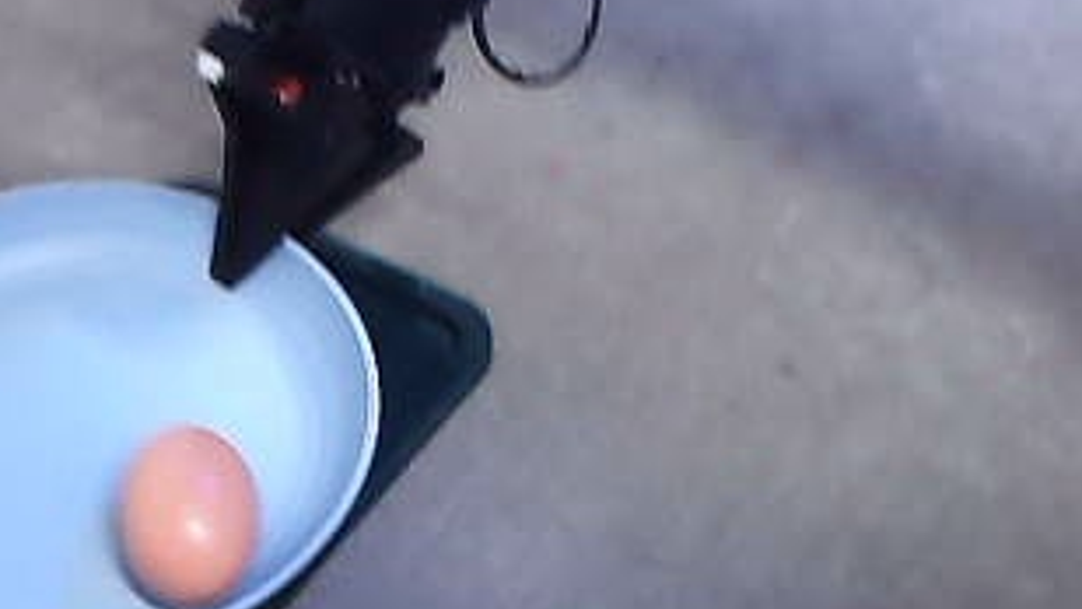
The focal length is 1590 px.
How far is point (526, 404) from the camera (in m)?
0.563
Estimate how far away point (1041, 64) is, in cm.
68.4
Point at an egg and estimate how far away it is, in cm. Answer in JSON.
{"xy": [187, 491], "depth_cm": 50.2}
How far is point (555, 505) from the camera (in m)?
0.530
